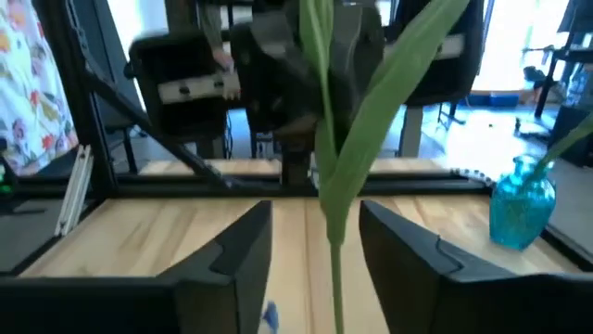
**Question:** How far is the blue vase at (x=523, y=196) laterally from where the fingertips are (m)? Format: JSON Positive means right.
**Answer:** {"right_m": 0.286}

**Question:** Is the blue vase at (x=523, y=196) beyond where the jaws end up after a 0.1 metres advance along their pointing direction? Format: JSON
**Answer:** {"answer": true}

